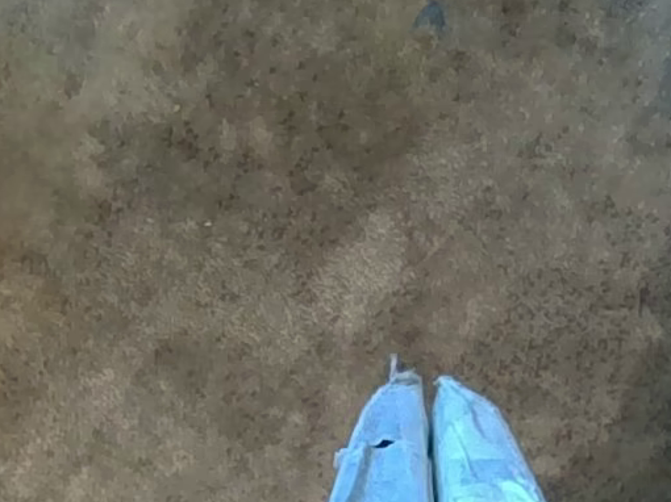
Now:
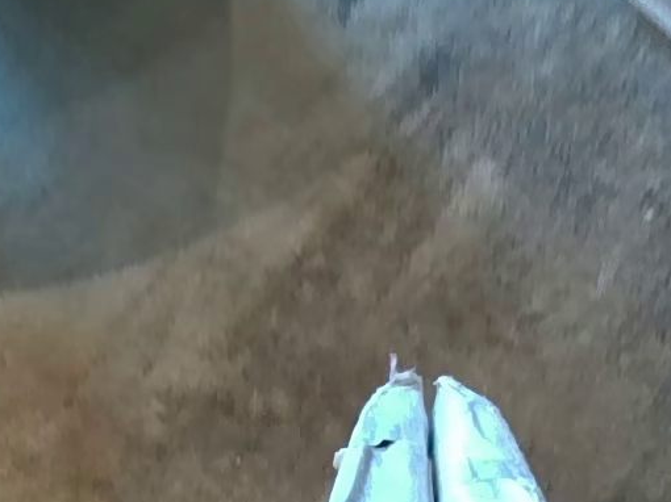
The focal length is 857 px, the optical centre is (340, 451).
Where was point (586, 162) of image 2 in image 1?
out of view
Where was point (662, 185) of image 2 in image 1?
out of view
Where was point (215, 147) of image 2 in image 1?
out of view
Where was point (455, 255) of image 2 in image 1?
out of view
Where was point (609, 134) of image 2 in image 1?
out of view
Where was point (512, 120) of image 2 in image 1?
out of view
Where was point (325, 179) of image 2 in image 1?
out of view
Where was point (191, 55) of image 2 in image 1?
out of view
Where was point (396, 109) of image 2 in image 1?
out of view
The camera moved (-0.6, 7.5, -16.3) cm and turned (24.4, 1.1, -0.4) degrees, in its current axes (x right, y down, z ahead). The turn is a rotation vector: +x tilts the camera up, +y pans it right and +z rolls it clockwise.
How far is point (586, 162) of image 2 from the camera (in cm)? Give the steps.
Match in image 1: out of view, so can't triangulate
Depth ~ 68.3 cm
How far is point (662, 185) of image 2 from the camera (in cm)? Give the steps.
Match in image 1: out of view, so can't triangulate
Depth ~ 68.0 cm
